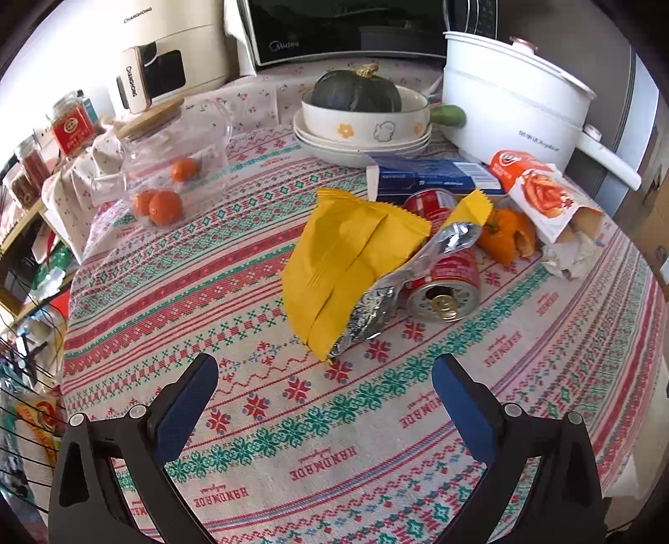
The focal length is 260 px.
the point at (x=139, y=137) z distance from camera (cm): 17.3
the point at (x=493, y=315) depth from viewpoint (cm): 16.1
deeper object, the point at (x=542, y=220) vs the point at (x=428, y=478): point at (x=542, y=220)
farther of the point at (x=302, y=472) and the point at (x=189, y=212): point at (x=189, y=212)
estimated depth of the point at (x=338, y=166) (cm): 28.1
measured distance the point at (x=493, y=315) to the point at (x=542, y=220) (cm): 8.2
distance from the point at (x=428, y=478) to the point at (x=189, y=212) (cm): 32.5
